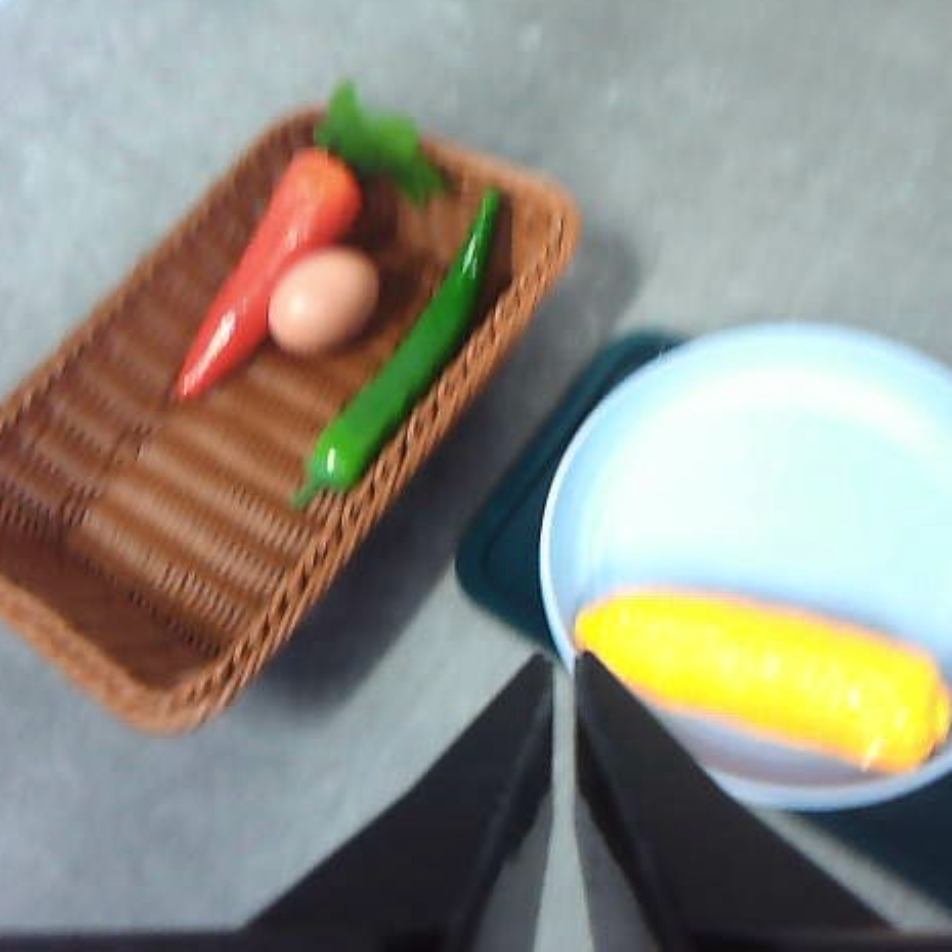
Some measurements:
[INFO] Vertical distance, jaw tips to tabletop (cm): 26
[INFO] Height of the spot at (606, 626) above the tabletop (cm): 4
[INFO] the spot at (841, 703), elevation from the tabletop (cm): 5
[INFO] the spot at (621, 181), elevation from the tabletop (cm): 0
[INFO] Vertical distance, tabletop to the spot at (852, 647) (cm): 5
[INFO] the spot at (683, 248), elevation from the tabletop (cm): 0
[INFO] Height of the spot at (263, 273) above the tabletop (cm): 6
